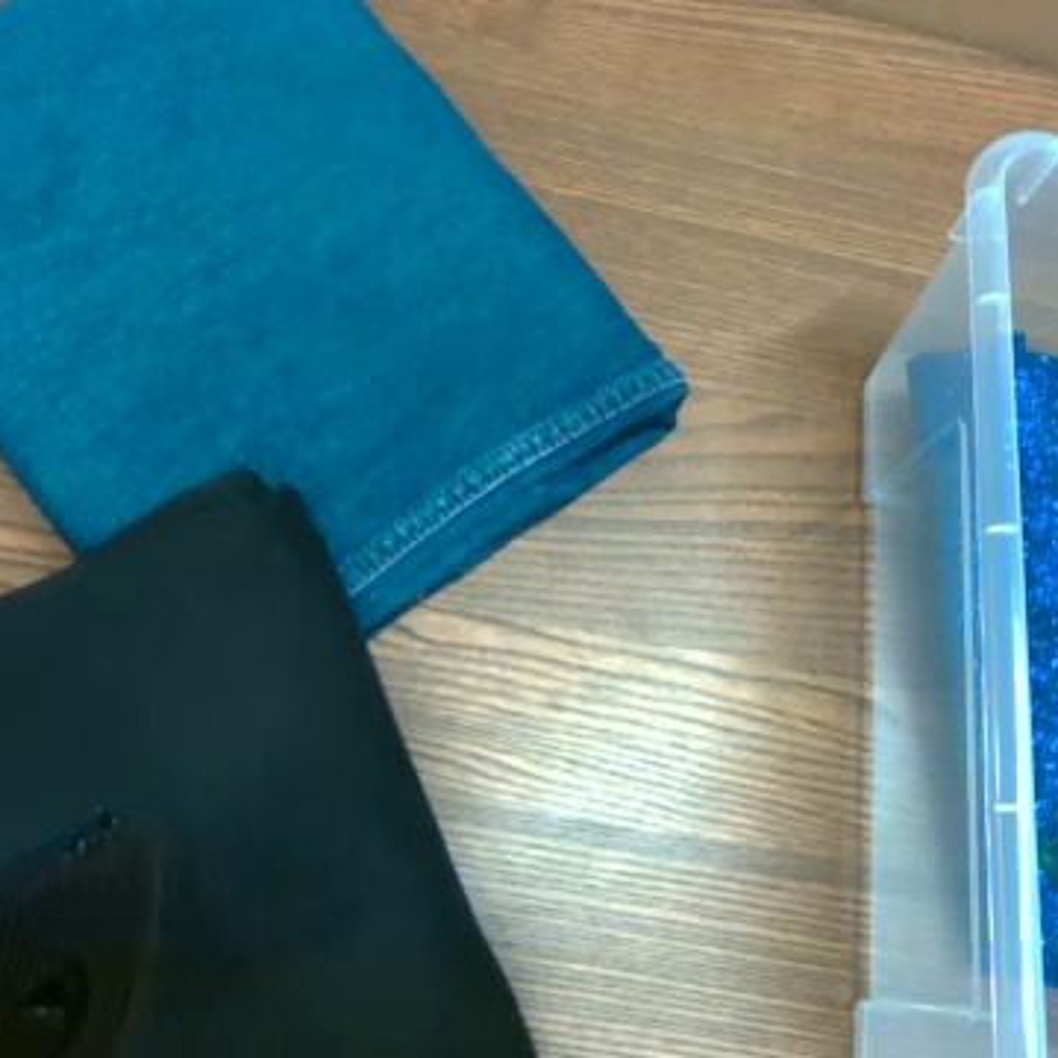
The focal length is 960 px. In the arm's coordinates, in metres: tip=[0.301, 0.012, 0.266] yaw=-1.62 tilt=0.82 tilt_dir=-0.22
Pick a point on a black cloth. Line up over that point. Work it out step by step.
Black cloth: at (151, 689)
Going straight down, the gripper lands at: (468, 874)
Gap right in the picture: about -0.101 m
Gap up in the picture: about 0.050 m
Picture right, in the arm's axes = (cos(yaw), sin(yaw)) = (cos(-1.62), sin(-1.62)) = (-0.049, -0.999)
Picture up, in the arm's axes = (-sin(yaw), cos(yaw)) = (0.999, -0.049)
Move = gap right * picture right + gap up * picture up = -0.101 * (-0.049, -0.999) + 0.050 * (0.999, -0.049) = (0.055, 0.098) m
Goal = tip + move = (0.301, 0.012) + (0.055, 0.098) = (0.356, 0.110) m
Distance to move = sqrt(0.055^2 + 0.098^2) = 0.112 m
Lined up to begin with (within 0.02 m)? 0.112 >= 0.02, so no
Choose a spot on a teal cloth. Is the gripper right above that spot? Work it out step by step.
Teal cloth: at (224, 265)
Going straight down, the gripper lands at: (468, 874)
Gap right in the picture: about -0.107 m
Gap up in the picture: about 0.213 m
Picture right, in the arm's axes = (cos(yaw), sin(yaw)) = (cos(-1.62), sin(-1.62)) = (-0.049, -0.999)
Picture up, in the arm's axes = (-sin(yaw), cos(yaw)) = (0.999, -0.049)
Move = gap right * picture right + gap up * picture up = -0.107 * (-0.049, -0.999) + 0.213 * (0.999, -0.049) = (0.218, 0.096) m
Goal = tip + move = (0.301, 0.012) + (0.218, 0.096) = (0.519, 0.108) m
Distance to move = sqrt(0.218^2 + 0.096^2) = 0.238 m
Lined up (within 0.02 m)? 0.238 >= 0.02, so no
